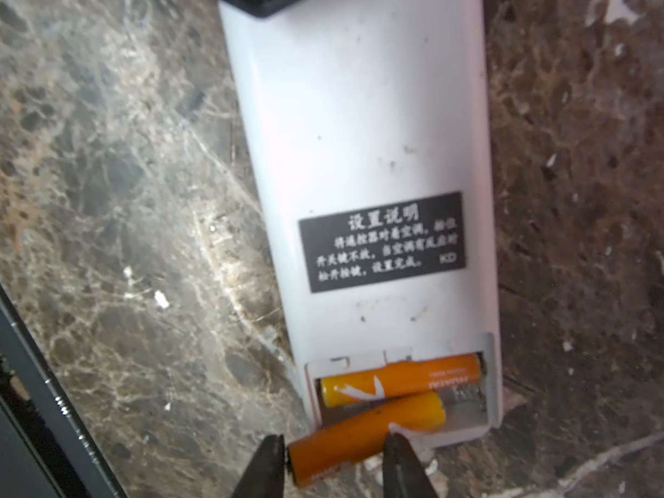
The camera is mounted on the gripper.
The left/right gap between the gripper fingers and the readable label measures 13 millimeters to the right.
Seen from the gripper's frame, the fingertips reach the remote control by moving 9 millimeters to the right, 72 millimeters up and 20 millimeters forward.
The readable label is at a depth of 85 millimeters.
